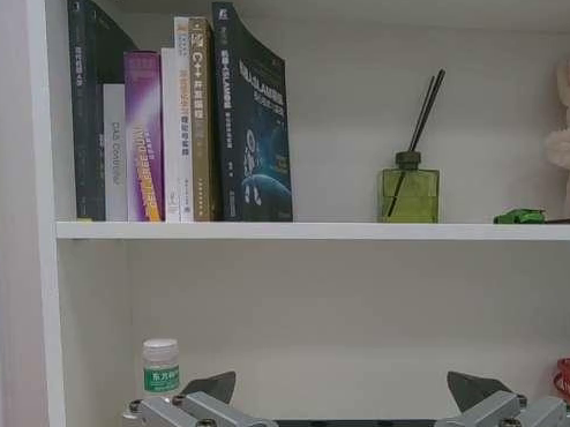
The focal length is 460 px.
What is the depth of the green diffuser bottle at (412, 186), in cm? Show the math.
Real span ~ 9.3 cm
Endpoints: (380, 186), (439, 186)
Apparent span = 439 - 380 = 59 px
Distance = focal length * real span / apparent span = 460 * 9.3 / 59 = 72.5 cm
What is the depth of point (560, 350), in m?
0.806
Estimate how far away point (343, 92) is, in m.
0.728
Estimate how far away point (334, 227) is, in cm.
50.8
